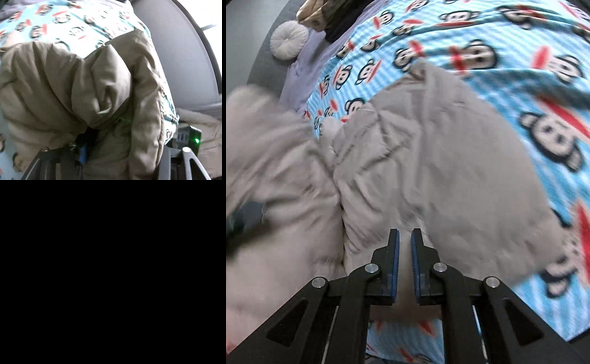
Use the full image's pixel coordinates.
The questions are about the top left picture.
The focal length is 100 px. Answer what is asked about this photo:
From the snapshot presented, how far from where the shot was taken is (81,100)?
7.5 cm

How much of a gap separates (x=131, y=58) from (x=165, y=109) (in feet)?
1.43

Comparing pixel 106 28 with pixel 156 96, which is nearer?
pixel 156 96

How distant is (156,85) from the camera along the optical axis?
7.7 centimetres

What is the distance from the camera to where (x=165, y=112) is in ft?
1.37

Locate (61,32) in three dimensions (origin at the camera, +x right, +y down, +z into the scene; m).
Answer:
(-0.172, -0.205, 0.270)

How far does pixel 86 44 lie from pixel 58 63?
10.63 inches

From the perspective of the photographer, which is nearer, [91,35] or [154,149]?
[154,149]

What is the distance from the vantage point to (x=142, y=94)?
0.257 ft

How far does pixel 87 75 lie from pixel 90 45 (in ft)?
0.95

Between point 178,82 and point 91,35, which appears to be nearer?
point 91,35

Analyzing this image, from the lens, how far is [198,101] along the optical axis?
680mm

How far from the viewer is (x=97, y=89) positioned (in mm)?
74

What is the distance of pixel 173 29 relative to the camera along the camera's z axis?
71.7 centimetres

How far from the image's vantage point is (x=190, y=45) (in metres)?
0.65

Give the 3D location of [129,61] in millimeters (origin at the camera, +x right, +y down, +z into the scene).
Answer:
(18, -28, 90)

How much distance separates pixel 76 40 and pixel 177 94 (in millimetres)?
1002

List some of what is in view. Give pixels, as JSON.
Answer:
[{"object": "jacket", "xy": [67, 79]}]
